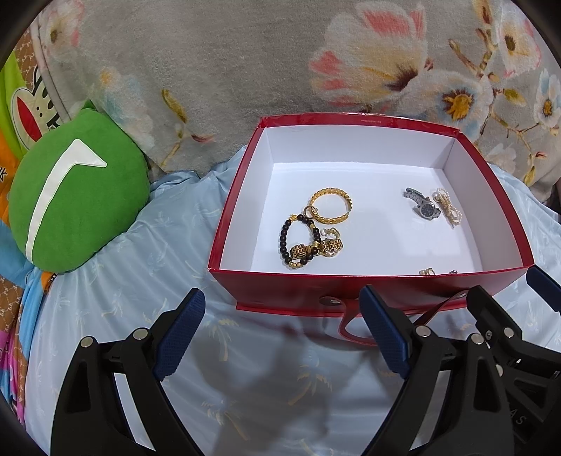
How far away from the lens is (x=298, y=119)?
0.28m

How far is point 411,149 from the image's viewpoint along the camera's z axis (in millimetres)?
287

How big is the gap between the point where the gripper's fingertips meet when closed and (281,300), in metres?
0.06

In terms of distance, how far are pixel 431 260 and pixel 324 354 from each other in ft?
0.56

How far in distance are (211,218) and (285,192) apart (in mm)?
113

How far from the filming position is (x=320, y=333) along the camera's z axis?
19.2cm

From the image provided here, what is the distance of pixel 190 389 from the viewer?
156 millimetres

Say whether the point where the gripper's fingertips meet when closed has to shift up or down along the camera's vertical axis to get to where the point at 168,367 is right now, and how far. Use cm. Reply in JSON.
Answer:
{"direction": "down", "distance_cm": 1.9}

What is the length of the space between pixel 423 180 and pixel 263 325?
0.32 m

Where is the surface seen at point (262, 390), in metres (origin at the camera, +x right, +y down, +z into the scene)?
(-0.017, 0.150, 0.157)

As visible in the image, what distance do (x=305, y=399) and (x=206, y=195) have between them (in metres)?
0.30

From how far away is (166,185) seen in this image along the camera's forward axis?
392 millimetres

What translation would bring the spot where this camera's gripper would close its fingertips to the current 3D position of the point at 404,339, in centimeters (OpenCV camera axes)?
(4.6, 0.7, -6.7)

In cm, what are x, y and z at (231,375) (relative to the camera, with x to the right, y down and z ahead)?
(-4.7, 14.2, 16.8)

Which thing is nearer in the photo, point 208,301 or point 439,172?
point 208,301

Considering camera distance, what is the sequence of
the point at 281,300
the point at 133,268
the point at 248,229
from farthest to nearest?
the point at 133,268, the point at 248,229, the point at 281,300

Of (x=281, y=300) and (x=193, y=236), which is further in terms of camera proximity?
(x=193, y=236)

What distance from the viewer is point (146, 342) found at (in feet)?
0.20

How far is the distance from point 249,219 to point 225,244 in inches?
2.75

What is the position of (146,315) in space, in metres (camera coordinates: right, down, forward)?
(-0.168, 0.109, 0.215)

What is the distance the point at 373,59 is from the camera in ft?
0.69

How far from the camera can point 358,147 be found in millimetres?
306

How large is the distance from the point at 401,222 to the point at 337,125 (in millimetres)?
164

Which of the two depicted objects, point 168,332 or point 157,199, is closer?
point 168,332

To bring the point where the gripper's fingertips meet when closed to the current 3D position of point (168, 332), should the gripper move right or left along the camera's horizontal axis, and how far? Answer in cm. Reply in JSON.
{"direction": "left", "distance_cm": 4.4}

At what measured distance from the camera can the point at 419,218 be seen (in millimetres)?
254

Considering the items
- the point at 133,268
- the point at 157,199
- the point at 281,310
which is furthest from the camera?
the point at 157,199
